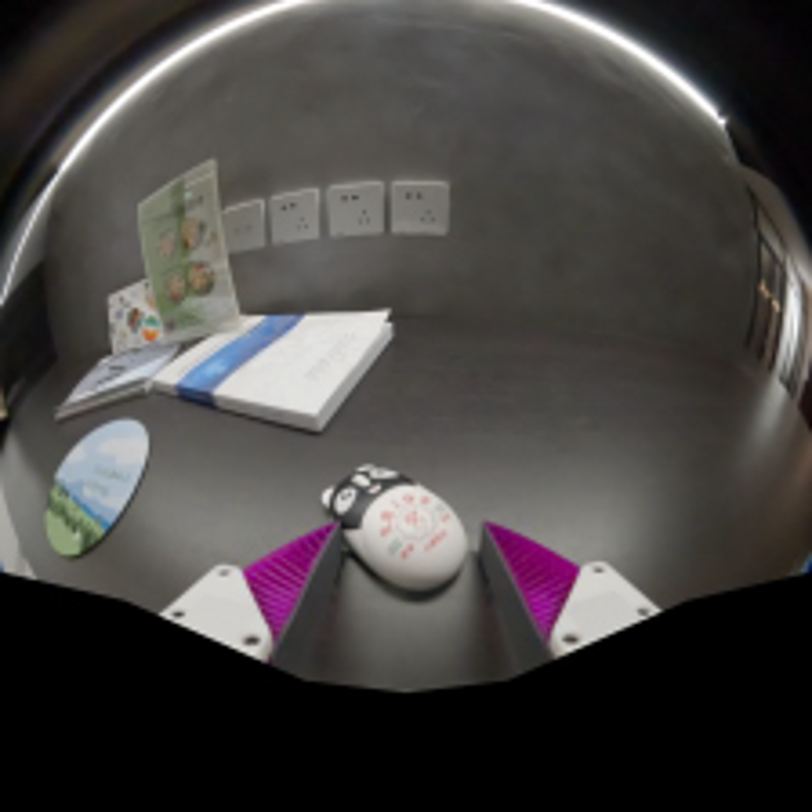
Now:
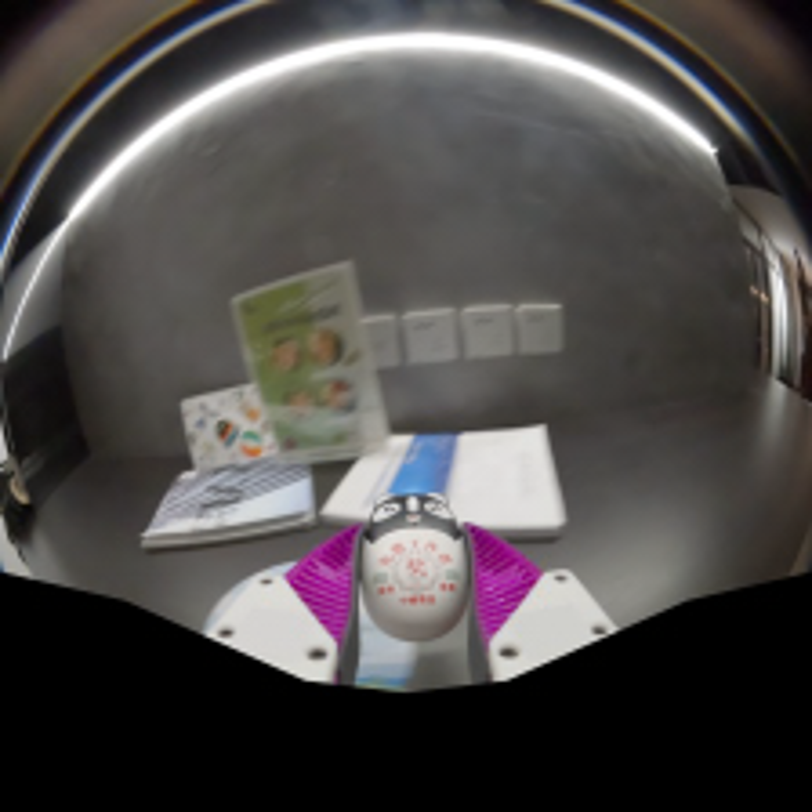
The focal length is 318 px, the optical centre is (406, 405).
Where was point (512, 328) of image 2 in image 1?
[384, 205]
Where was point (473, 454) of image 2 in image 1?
[299, 333]
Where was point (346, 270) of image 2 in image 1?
[213, 164]
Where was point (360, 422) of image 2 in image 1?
[216, 301]
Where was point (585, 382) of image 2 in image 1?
[482, 276]
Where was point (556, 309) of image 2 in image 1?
[438, 187]
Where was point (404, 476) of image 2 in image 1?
[228, 349]
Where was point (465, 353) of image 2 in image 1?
[329, 231]
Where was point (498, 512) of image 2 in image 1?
[267, 388]
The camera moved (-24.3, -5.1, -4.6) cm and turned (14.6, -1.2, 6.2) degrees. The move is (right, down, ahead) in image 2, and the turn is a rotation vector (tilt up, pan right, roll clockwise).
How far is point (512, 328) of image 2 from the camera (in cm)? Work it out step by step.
In image 1: (384, 205)
Lens distortion: too large to triangulate
Depth by eye ≈ 53.5 cm
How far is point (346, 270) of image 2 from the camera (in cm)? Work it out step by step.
In image 1: (213, 164)
Lens distortion: too large to triangulate
Depth by eye ≈ 43.1 cm
